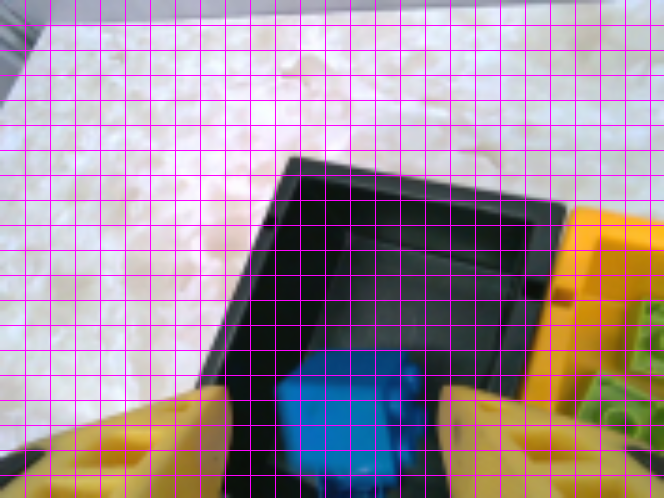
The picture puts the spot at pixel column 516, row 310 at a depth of 5.6 inches.
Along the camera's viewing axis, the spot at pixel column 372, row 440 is 5.3 inches out.
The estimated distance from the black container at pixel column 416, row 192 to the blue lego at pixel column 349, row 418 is 3.6 inches.
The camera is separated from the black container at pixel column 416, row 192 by 6.6 inches.
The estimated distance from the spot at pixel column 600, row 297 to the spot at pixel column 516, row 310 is 3.2 inches.
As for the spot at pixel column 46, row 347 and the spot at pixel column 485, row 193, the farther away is the spot at pixel column 46, row 347.
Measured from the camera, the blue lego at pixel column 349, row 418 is 5.3 inches away.
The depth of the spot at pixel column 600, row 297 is 7.6 inches.
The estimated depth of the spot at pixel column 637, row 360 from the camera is 6.7 inches.
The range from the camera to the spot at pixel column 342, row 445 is 5.4 inches.
